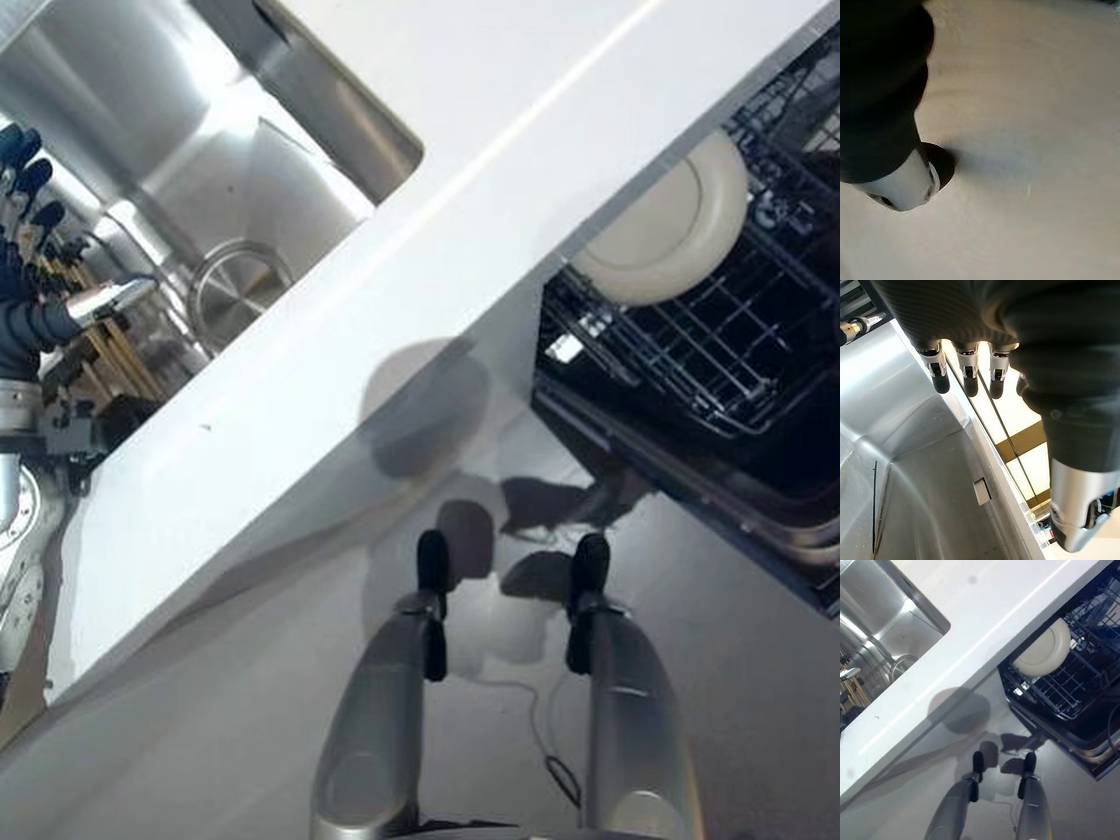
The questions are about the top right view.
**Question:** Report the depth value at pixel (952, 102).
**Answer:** About 11.1 cm

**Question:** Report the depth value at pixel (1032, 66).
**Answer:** About 8.6 cm

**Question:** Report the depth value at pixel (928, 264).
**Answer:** About 15.4 cm

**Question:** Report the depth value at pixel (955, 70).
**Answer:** About 10.2 cm

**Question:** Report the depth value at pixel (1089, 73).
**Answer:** About 7.7 cm

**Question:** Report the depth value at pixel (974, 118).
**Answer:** About 11.0 cm

